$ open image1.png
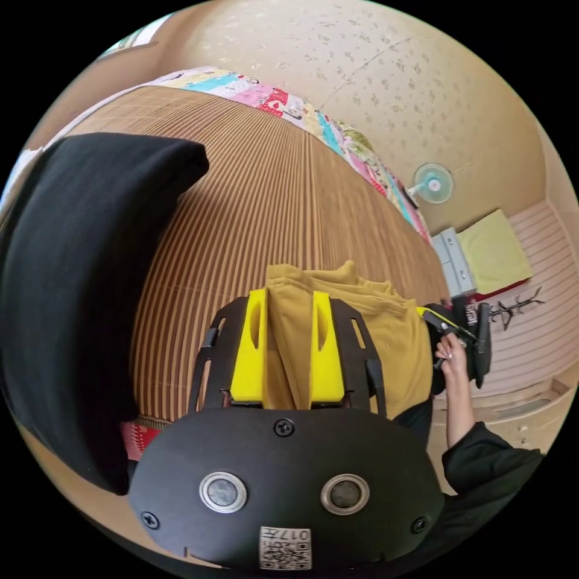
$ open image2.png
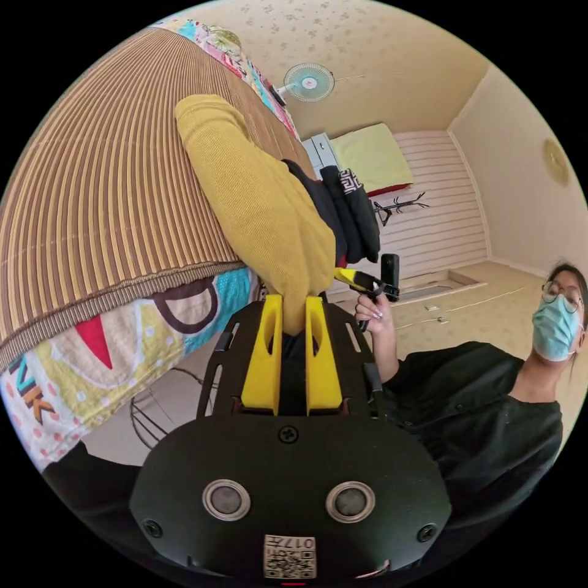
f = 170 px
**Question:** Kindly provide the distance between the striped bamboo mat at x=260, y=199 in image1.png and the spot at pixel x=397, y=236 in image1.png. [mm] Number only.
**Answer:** 899

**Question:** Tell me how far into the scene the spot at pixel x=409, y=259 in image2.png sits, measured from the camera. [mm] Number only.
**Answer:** 3162

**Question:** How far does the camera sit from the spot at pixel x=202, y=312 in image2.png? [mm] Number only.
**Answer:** 234

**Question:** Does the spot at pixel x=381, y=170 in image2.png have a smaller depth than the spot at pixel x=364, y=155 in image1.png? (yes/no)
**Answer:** No.

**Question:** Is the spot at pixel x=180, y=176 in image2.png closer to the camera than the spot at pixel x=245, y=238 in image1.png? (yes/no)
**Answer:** Yes.

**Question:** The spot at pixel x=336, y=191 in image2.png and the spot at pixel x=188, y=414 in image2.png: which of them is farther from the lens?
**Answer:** spot at pixel x=188, y=414 in image2.png

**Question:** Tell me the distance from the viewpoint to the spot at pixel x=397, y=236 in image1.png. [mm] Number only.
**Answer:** 886

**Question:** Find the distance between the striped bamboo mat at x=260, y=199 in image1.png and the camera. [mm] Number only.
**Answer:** 366

